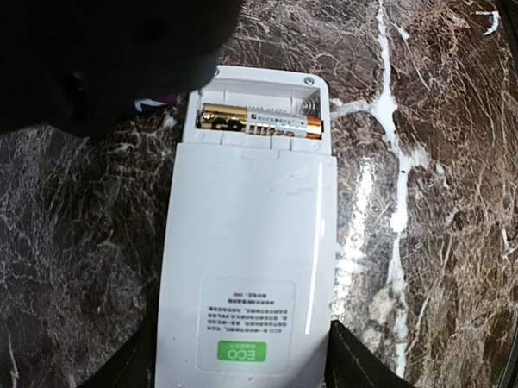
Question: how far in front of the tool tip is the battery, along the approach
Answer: 3.7 cm

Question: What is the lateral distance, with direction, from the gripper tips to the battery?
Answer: right: 0.4 cm

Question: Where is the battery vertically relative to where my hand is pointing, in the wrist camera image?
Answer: up: 6.5 cm

